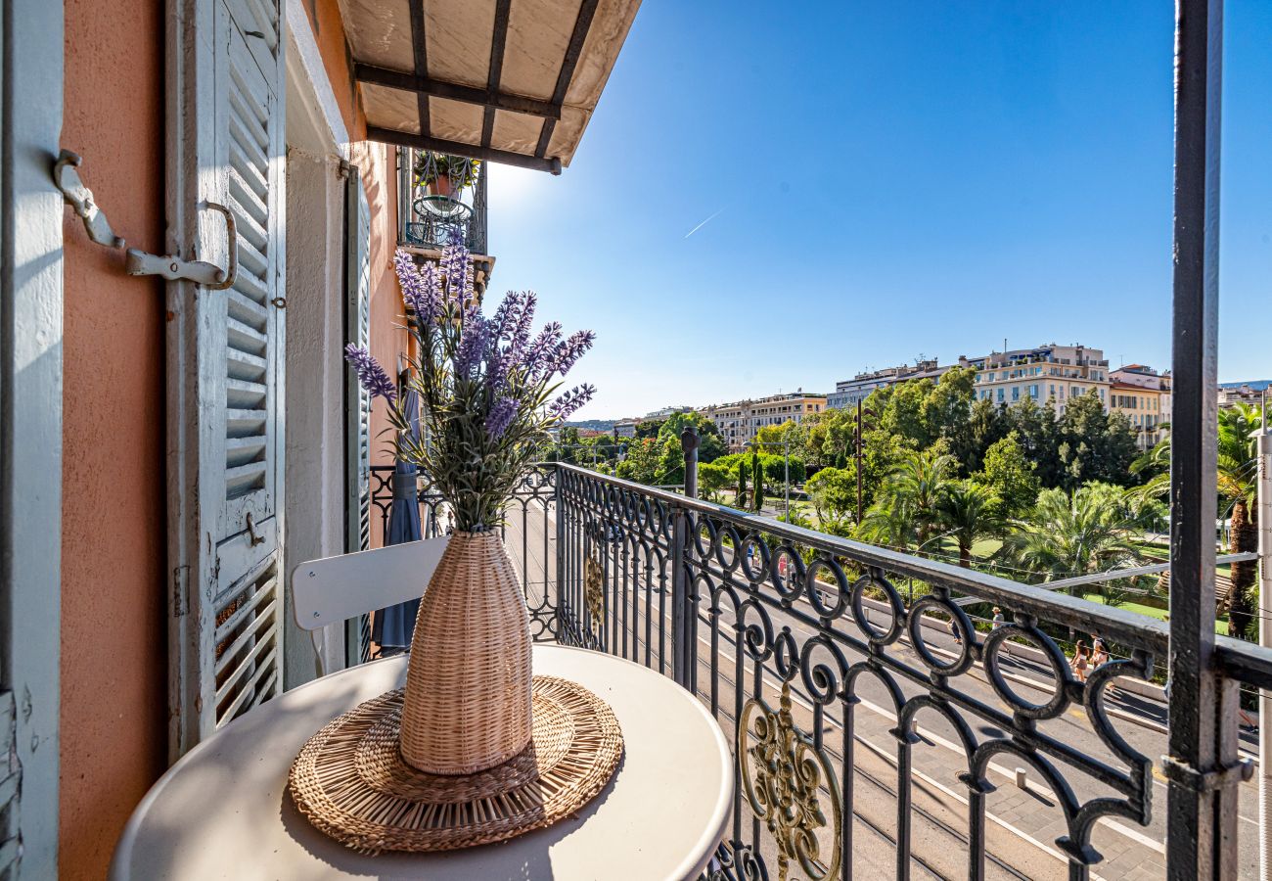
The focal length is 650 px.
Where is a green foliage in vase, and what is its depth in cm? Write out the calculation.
Location: (476, 388)
Endpoints: (453, 242), (496, 525)
Apparent span = sqrt((496 - 453)**2 + (525 - 242)**2) = 286 px
True span ~ 33.1 cm
Distance = focal length * true span / apparent span = 650 * 33.1 / 286 = 75.2 cm
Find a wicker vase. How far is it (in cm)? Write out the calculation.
Location: (470, 664)
Endpoints: (457, 773), (482, 533)
Apparent span = sqrt((482 - 457)**2 + (773 - 533)**2) = 241 px
True span ~ 26.9 cm
Distance = focal length * true span / apparent span = 650 * 26.9 / 241 = 72.6 cm
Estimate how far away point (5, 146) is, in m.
0.55
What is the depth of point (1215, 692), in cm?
55.6
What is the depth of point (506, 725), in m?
0.75
